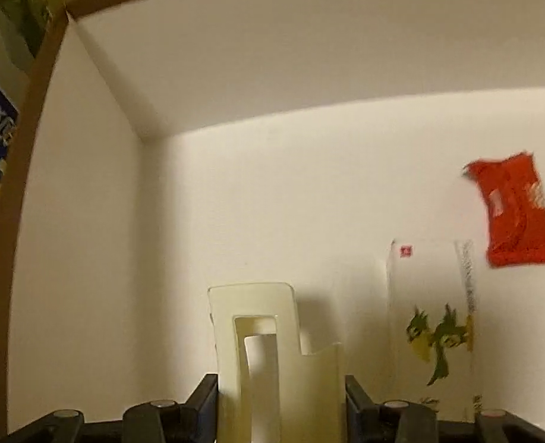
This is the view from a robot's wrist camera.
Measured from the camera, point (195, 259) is 23.4 centimeters away.
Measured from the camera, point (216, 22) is 20.3 centimeters away.
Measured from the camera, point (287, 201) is 24.2 centimeters away.
